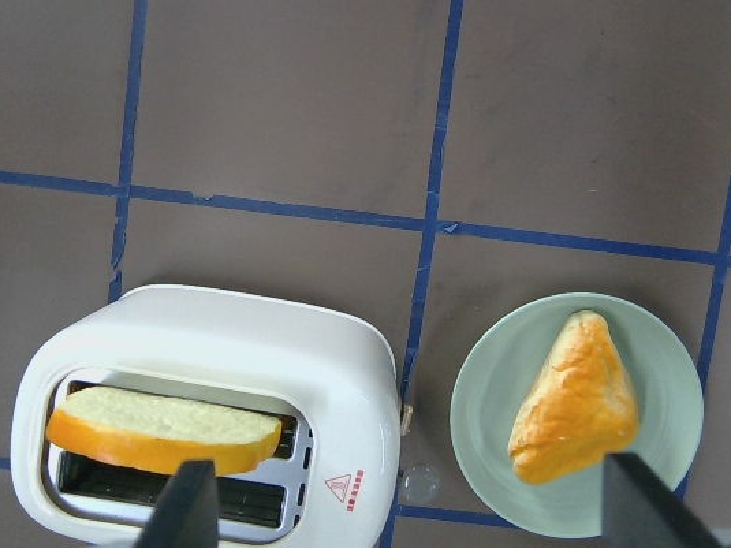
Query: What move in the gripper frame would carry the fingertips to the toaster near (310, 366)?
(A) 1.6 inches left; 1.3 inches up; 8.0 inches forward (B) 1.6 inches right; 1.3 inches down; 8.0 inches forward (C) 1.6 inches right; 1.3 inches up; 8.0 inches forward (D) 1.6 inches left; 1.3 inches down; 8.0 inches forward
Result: D
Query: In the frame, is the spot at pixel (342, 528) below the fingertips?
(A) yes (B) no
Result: A
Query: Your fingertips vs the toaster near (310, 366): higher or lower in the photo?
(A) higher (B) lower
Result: B
